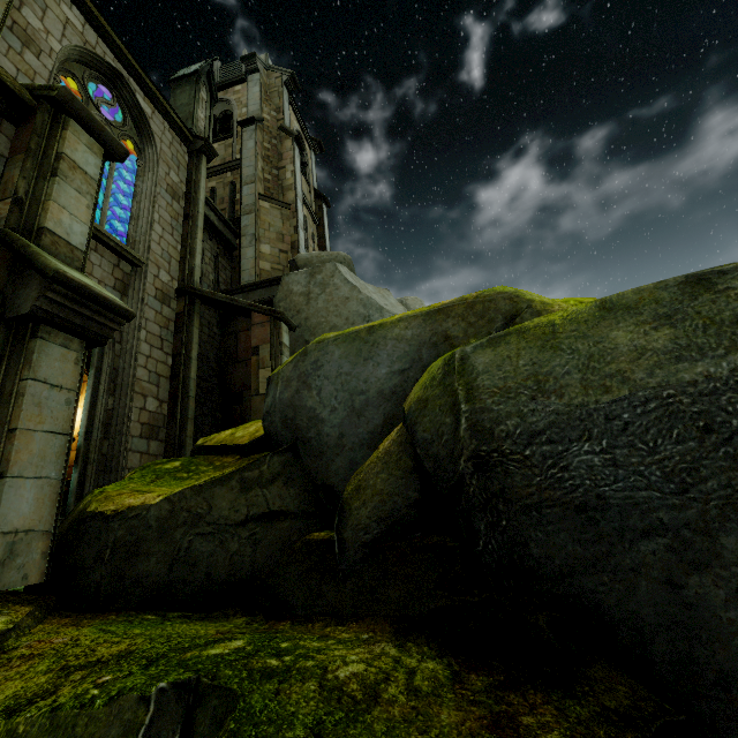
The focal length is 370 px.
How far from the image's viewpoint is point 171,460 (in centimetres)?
605

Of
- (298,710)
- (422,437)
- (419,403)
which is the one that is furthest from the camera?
(419,403)

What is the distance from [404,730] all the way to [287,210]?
18.1 meters

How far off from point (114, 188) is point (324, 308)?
9.65m

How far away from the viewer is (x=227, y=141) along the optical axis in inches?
723

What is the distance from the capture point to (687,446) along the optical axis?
1.81 m

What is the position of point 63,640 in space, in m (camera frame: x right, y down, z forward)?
(-2.10, 1.87, 2.54)

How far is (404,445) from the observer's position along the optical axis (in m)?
3.29

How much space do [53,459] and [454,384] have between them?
3.80 m

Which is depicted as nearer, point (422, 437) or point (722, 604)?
point (722, 604)

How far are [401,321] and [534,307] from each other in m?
1.46

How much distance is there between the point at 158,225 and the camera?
11.1 meters

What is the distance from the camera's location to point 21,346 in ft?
11.6

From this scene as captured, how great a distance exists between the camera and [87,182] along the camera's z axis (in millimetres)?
4766

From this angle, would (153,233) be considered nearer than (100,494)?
No

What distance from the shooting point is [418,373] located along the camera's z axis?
4.03 m

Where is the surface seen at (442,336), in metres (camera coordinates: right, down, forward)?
(0.81, -0.36, 4.07)

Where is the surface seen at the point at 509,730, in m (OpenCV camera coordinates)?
(0.54, 1.40, 1.43)

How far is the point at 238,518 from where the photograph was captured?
389 centimetres

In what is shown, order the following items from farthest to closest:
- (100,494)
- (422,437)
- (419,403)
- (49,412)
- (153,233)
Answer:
(153,233) → (100,494) → (49,412) → (419,403) → (422,437)

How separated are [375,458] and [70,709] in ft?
7.78

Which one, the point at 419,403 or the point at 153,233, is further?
the point at 153,233

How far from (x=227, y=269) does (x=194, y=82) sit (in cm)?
712
